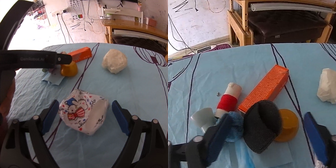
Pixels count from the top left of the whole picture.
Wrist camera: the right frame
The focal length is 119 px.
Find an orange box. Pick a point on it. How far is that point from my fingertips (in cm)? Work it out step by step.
Where the fingertips would meet: pixel (266, 115), depth ≈ 13.1 cm
Orange box: pixel (266, 86), depth ≈ 16.1 cm
Forward = object depth - fingertip depth = 16.1 - 13.1 = 3.0 cm
Right of the fingertips ≈ -0.1 cm
Down from the fingertips ≈ -3.3 cm
Straight-line distance = √(forward² + right² + down²) = √(3.0² + (-0.1)² + (-3.3)²) = 4.5 cm
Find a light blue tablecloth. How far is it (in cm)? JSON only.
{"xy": [188, 88], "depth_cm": 16.9}
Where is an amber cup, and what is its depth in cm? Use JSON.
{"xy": [288, 126], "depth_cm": 12.8}
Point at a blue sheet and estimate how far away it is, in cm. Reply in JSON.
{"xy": [263, 158], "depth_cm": 11.6}
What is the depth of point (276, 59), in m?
0.224
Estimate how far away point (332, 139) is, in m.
0.070
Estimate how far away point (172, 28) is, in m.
0.916
